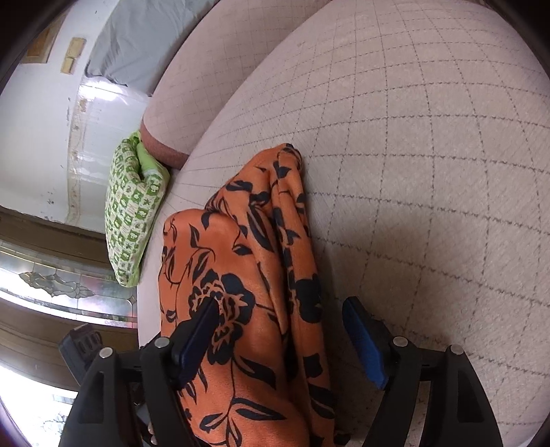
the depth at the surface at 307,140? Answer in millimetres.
186 mm

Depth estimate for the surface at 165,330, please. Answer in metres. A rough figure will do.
0.20 m

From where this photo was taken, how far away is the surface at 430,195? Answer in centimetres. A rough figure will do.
10 cm

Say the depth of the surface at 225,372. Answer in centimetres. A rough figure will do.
10 cm

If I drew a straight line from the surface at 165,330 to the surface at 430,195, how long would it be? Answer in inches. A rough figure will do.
11 in

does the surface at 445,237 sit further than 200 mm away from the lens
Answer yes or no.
No

